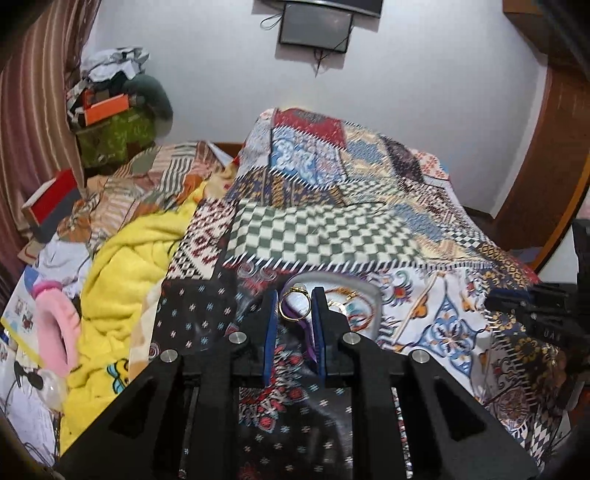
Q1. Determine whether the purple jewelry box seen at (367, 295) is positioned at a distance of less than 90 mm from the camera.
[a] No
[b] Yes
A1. a

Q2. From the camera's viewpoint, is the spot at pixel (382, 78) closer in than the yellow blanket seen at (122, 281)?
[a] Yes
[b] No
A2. b

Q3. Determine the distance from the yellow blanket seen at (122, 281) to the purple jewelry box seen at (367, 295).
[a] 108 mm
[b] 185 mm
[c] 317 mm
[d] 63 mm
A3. c

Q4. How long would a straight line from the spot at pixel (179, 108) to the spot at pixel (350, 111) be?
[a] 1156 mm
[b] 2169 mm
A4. a

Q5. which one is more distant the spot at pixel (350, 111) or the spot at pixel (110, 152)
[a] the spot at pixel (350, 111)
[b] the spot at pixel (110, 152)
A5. a

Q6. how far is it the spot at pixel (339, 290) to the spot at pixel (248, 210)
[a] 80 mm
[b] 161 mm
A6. b

